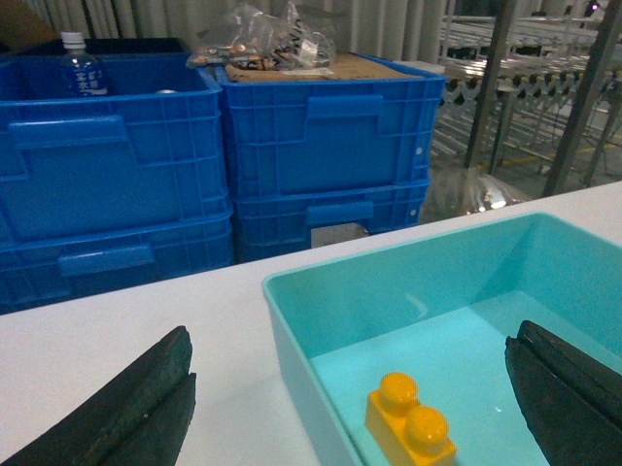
### Say how far the point at <410, 441> is from the point at <381, 324>. In millimeters, please. Return JSON.
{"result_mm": 148}

### Camera-to-point at <410, 441> range, in millimeters? Return JSON.
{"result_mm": 242}

### What's the straight distance from the point at <44, 399> over to the point at <270, 155>, in millimeters? Return JSON.
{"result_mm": 367}

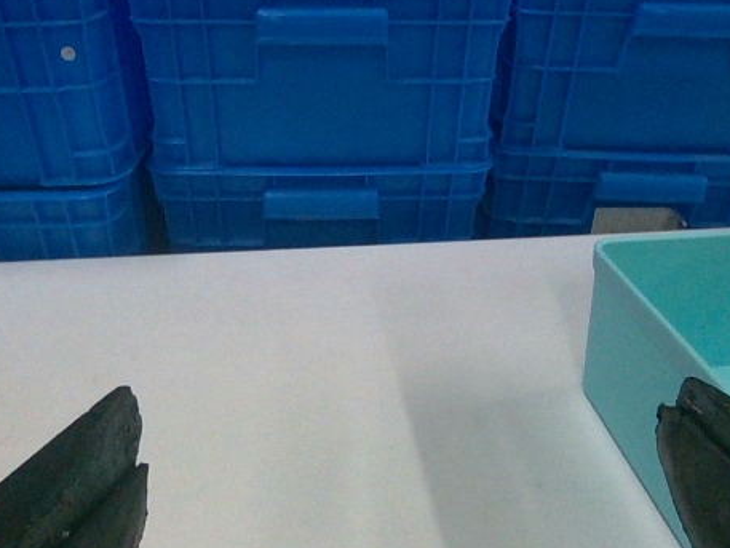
### Say how far the point at <91, 473> is from the point at <315, 544>. In millimeters, please. Return JSON.
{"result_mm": 258}

### Camera-to-point at <380, 243> range, in millimeters? Return JSON.
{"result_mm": 618}

### What's the straight distance from the point at <457, 119> over to the point at <372, 456>, in millimeters? Return JSON.
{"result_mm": 316}

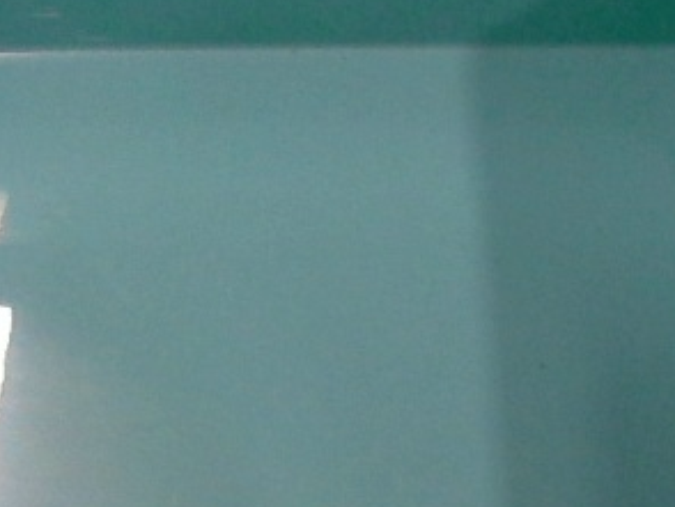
### Say how far the point at <497, 414> is from the point at <666, 115>. In millimeters, please. Return JSON.
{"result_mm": 50}

### Camera-to-point at <552, 287> range, in millimeters? Return JSON.
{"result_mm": 124}

### What's the straight distance from the point at <552, 287> over to the point at <44, 58>, in millimeters? Return JSON.
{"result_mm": 80}

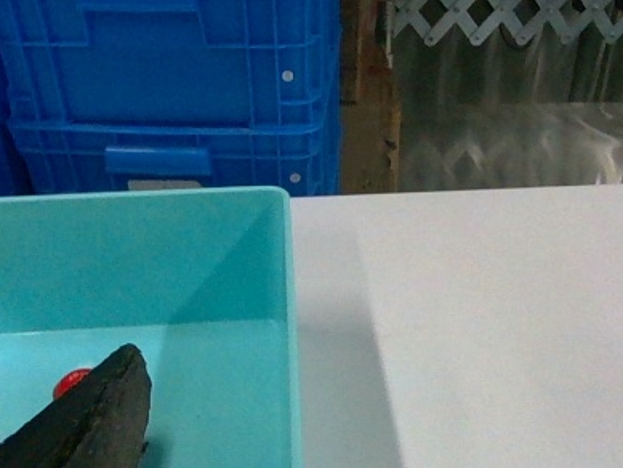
### Say how far the point at <199, 77> is from the point at <498, 294>. In millimeters, please. Return JSON.
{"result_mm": 336}

### Camera-to-point at <466, 393> range, in millimeters? Return JSON.
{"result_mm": 393}

### What's the straight distance from the point at <457, 294> over to the point at <466, 393>, in millimeters? Return JSON.
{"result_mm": 100}

